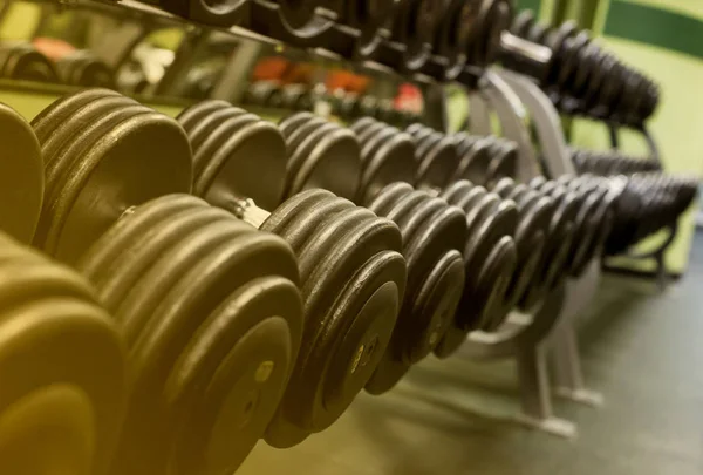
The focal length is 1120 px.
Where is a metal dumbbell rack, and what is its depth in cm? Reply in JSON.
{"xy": [565, 299], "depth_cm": 226.9}
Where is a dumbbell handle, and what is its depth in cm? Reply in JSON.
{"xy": [525, 55], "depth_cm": 246.2}
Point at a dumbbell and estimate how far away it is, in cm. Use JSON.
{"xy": [321, 251], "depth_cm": 135.9}
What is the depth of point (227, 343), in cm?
123.8
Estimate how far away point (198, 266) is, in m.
1.229
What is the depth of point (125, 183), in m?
1.335
